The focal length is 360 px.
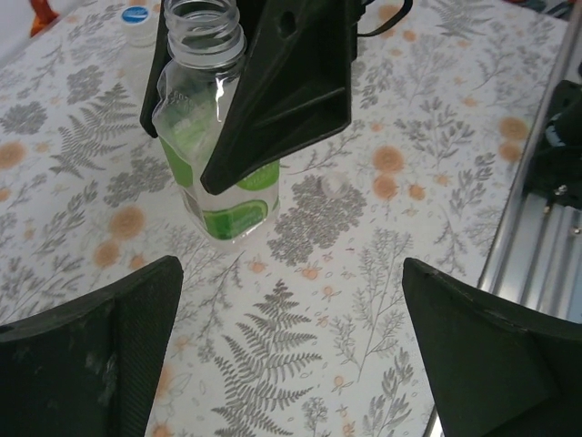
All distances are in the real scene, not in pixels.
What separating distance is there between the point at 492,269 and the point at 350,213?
0.547ft

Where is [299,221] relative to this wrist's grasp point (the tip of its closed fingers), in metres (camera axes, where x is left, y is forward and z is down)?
(-0.013, 0.265, -0.016)

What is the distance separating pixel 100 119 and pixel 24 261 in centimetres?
20.4

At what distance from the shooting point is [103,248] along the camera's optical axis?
0.400 meters

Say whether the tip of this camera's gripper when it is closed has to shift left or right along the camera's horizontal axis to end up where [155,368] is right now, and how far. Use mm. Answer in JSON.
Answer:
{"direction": "left", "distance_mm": 47}

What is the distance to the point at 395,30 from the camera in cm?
55.0

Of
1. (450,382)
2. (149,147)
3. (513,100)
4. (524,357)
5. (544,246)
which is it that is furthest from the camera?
(513,100)

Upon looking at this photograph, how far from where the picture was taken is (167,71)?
171 millimetres

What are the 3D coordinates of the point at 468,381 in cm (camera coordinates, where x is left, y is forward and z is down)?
(-4.7, 9.2, 4.2)

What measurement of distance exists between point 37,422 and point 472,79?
591 millimetres

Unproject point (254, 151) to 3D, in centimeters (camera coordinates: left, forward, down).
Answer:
(1.6, 16.9, -3.2)

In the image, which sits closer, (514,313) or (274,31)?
(514,313)

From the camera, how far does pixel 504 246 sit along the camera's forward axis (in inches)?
15.83

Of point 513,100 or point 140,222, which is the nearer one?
point 140,222

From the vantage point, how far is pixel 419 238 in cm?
40.6

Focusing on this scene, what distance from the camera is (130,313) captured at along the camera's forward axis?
10.4 centimetres

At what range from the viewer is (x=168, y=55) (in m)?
0.180

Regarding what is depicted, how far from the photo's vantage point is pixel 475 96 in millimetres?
495

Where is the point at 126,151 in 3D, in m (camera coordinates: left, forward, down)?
(0.206, 0.454, -0.087)

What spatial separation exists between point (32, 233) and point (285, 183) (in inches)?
11.79

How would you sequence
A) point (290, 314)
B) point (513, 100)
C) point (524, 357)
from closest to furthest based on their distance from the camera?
point (524, 357)
point (290, 314)
point (513, 100)

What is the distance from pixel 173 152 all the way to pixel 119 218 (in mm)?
275

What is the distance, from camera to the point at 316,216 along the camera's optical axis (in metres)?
0.417

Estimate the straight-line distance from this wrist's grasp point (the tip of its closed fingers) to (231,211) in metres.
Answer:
0.073

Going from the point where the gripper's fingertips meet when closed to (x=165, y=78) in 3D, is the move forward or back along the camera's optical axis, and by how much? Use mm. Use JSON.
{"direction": "forward", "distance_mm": 26}

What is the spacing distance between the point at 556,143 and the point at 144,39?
1.604ft
